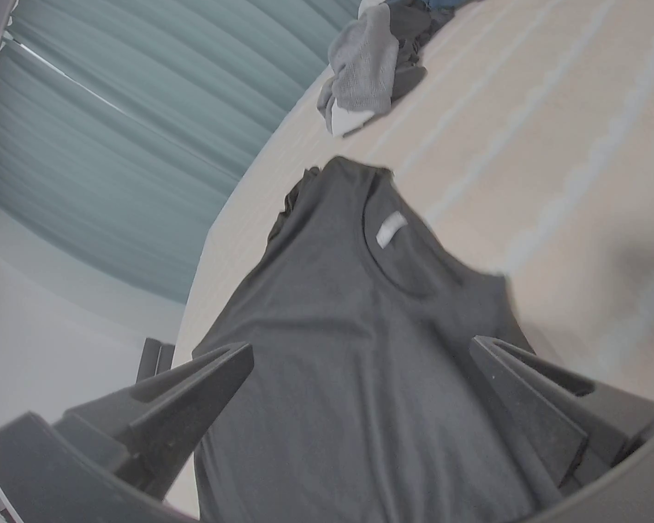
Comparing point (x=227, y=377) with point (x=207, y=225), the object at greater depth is point (x=207, y=225).
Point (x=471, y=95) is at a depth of 18 centimetres.
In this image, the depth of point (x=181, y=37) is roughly 90 centimetres.
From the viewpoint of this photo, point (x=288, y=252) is 35 centimetres away.
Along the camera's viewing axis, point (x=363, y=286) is 21 centimetres out.
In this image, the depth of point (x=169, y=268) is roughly 215 centimetres.
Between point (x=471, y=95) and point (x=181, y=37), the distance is 166 centimetres.
